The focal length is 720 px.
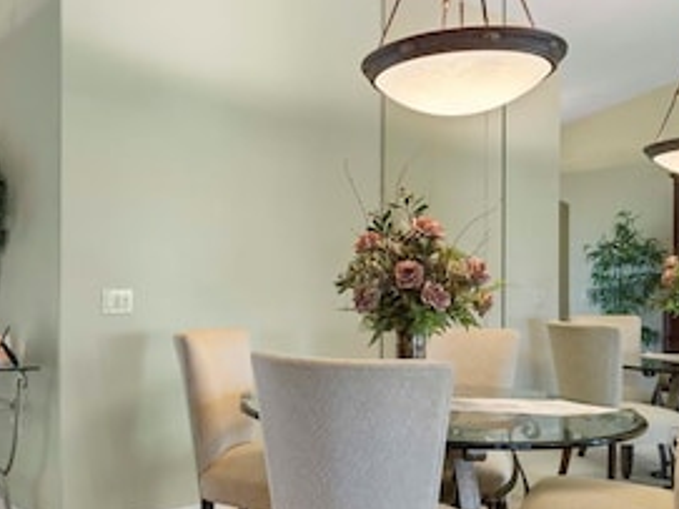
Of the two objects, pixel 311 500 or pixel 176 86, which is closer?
pixel 311 500

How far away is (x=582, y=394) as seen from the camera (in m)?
3.54

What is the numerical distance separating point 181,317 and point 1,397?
3.60 feet

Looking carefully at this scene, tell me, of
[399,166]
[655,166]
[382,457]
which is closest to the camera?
[382,457]

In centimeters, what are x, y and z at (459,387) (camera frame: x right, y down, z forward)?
(54, 64, 358)

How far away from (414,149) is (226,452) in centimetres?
255

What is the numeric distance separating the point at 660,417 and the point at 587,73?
5.91ft

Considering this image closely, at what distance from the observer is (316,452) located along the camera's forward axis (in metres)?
1.99

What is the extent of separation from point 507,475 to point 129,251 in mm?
1951

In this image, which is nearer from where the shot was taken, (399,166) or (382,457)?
(382,457)

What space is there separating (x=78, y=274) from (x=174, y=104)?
1.03 metres

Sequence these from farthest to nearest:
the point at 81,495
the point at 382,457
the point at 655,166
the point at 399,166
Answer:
1. the point at 399,166
2. the point at 655,166
3. the point at 81,495
4. the point at 382,457

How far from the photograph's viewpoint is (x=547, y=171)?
4349 mm

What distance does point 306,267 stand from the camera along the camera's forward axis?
4318 millimetres

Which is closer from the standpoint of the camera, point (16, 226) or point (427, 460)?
point (427, 460)

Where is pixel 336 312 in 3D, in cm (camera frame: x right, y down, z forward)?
(-4, 36, 448)

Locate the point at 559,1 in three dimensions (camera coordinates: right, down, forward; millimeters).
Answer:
(1197, -1433, 4533)

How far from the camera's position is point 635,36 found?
13.5 feet

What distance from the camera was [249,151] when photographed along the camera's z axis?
4002 mm

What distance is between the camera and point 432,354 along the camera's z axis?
3659 mm

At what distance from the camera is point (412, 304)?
8.65 ft

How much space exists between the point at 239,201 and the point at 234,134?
37 centimetres

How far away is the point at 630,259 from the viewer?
3.93m
